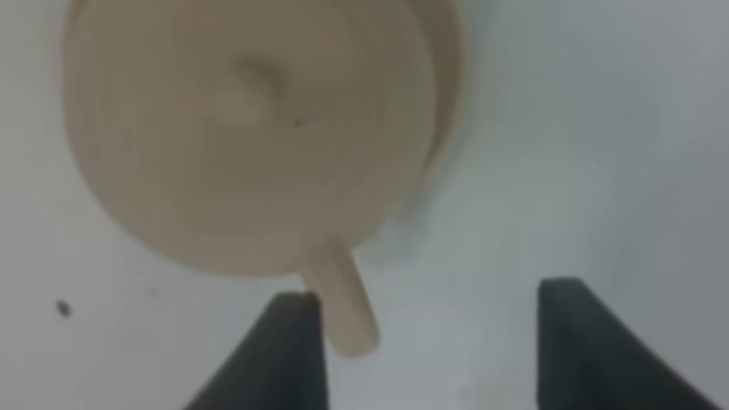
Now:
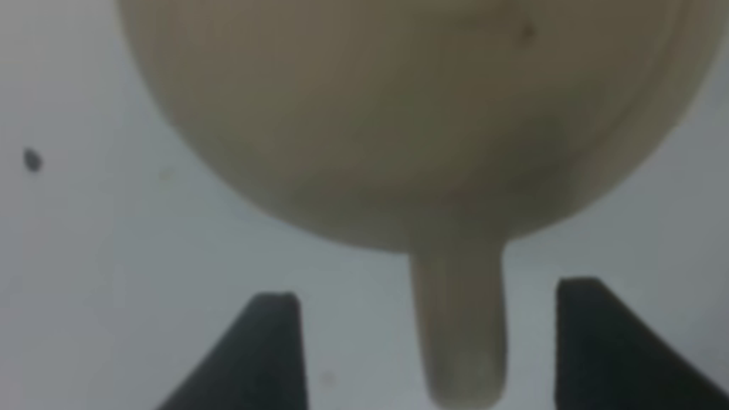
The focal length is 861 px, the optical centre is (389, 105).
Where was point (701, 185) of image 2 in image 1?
[525, 190]
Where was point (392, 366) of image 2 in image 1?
[353, 389]
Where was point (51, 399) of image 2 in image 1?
out of view
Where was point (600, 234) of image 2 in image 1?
[467, 247]
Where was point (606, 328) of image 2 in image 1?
on the gripper
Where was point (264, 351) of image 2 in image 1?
on the gripper
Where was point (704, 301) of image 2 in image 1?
[560, 271]
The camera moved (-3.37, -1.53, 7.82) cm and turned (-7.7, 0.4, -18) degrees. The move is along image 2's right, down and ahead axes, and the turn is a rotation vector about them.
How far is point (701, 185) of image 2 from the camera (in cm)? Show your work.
Match in image 1: (525, 190)
Lens distortion: small
Corrected for the turn = (525, 190) rotated by (7.7, -0.4, 18) degrees = (503, 112)
Disparity in x = 503 - 701 = -198 px
Pixels from centre = 503 - 389 = 114 px
Depth = (focal length · move right - pixels from centre · move ahead) / disparity = (861 · (-3.37) - 114 · 7.82) / (-198) = (-2901.57 - 891.48) / (-198) = -3793.05 / (-198) = 19.2 cm
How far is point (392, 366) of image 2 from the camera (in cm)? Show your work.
Match in image 1: (353, 389)
Lens distortion: small
Corrected for the turn = (353, 389) rotated by (7.7, -0.4, 18) degrees = (283, 243)
Disparity in y = 243 - 366 = -123 px
Pixels from centre = 243 - 105 = 138 px
Depth = (focal length · move down - pixels from centre · move ahead) / disparity = (861 · (-1.53) - 138 · 7.82) / (-123) = (-1317.33 - 1079.16) / (-123) = -2396.49 / (-123) = 19.5 cm
